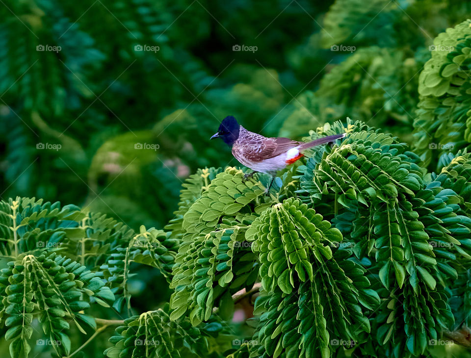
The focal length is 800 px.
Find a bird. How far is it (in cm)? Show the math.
Location: (264, 148)
Opposite edges: (210, 138), (342, 137)
Size in pixels = √((342 − 210)² + (138 − 137)²) = 132 px
Real size ≈ 19.0 cm
Depth = focal length × real size / size in pixels = 800 × 19.0 / 132 = 115.2 cm
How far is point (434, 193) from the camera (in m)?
0.972
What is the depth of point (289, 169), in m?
1.119
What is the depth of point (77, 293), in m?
1.031
